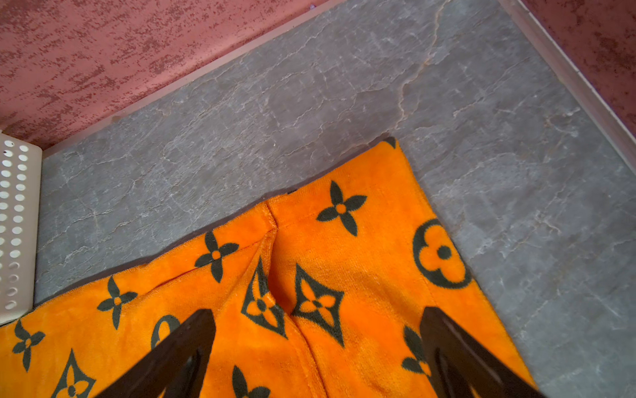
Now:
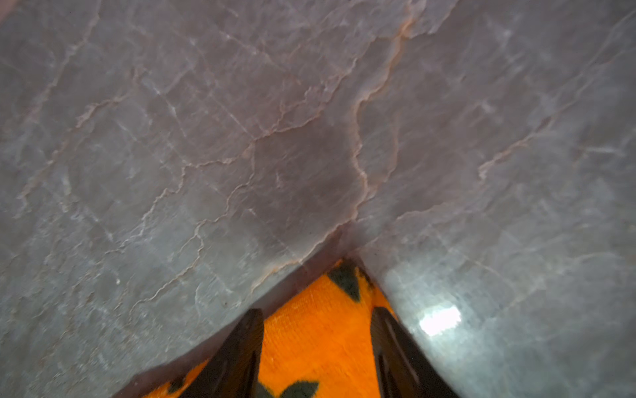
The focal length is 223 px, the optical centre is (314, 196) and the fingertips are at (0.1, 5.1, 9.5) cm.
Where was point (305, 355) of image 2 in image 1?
[364, 181]
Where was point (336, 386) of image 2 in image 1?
[377, 199]
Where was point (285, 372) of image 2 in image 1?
[352, 186]
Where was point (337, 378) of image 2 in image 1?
[377, 195]
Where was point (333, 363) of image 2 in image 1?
[376, 185]
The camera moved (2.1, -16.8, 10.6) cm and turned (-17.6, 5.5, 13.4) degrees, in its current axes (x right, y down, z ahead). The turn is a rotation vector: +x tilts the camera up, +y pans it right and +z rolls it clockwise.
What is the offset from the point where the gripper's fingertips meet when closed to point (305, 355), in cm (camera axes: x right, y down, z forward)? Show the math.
Same point in image 1: (364, 181)
Lens distortion: small
With the camera's turn undone = (364, 181) rotated by (17.6, -5.5, -13.4) degrees = (332, 100)
Parallax in y = 100 - 355 = -255 px
Pixels from centre = 100 - 196 = -96 px
Depth = (focal length * move down - pixels from centre * move ahead) / parallax = (223 * (-16.8) - (-96) * 10.6) / (-255) = (-3746.4 - (-1017.6)) / (-255) = -2728.8 / (-255) = 10.7 cm
Right of the camera ≈ -0.4 cm
Down from the camera ≈ 7.1 cm
Offset = (right, down, depth) - fingertips = (-0.4, 7.1, 10.7) - (0.1, 5.1, 9.5) = (-0.5, 2.0, 1.2) cm
Between the fingers? no
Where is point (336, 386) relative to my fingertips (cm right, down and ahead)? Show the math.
Same point in image 1: (377, 199)
Lens distortion: small
With the camera's turn undone = (377, 199) rotated by (17.6, -5.5, -13.4) degrees = (348, 117)
Parallax in y = 117 - 386 = -269 px
Pixels from centre = 117 - 196 = -79 px
Depth = (focal length * move down - pixels from centre * move ahead) / parallax = (223 * (-16.8) - (-79) * 10.6) / (-269) = (-3746.4 - (-837.4)) / (-269) = -2909 / (-269) = 10.8 cm
Right of the camera ≈ 1.1 cm
Down from the camera ≈ 8.6 cm
Offset = (right, down, depth) - fingertips = (1.1, 8.6, 10.8) - (0.1, 5.1, 9.5) = (1.0, 3.5, 1.3) cm
Between the fingers? no
